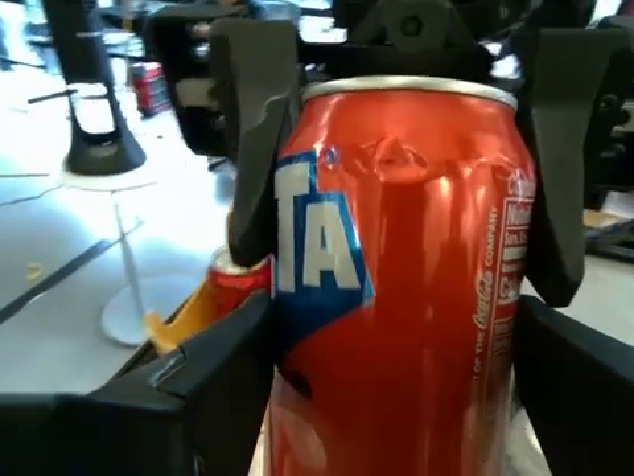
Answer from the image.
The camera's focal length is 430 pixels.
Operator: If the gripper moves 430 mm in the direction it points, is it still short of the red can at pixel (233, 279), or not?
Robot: no
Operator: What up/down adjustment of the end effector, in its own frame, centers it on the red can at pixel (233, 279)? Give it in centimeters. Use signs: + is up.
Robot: -12
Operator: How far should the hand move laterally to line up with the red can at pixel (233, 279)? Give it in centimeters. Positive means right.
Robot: -11
